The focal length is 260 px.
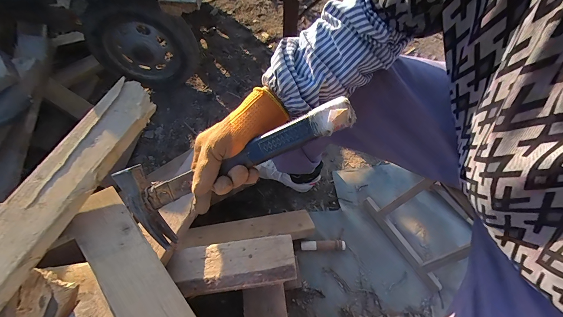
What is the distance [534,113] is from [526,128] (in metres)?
0.013

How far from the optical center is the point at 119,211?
0.483 meters

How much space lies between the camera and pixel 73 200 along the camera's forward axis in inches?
16.54

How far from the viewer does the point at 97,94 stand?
1.071m

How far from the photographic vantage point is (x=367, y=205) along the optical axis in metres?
0.845

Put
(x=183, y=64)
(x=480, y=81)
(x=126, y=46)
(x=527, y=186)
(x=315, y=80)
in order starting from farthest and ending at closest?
(x=183, y=64) > (x=126, y=46) > (x=315, y=80) > (x=480, y=81) > (x=527, y=186)

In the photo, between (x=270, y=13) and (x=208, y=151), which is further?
(x=270, y=13)

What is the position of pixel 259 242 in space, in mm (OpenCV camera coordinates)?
(-45, 170, 536)

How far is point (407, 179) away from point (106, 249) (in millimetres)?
834

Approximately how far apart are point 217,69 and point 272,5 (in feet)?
1.515

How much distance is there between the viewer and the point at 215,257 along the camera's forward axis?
1.725 ft

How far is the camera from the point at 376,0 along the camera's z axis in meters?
0.331

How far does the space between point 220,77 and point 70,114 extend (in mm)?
571

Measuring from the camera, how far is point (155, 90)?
1.094 meters

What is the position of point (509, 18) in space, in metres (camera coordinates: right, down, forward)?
(0.188, -0.115, 0.217)

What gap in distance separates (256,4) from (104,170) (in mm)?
1184

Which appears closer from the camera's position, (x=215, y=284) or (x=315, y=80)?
(x=315, y=80)

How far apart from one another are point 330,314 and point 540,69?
0.717m

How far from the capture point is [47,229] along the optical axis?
15.47 inches

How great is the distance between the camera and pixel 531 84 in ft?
0.611

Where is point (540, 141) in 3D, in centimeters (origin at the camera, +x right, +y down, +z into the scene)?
(18.8, -1.2, 19.1)

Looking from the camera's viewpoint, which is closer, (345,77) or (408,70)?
(345,77)

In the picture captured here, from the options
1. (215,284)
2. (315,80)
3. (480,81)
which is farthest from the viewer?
(215,284)
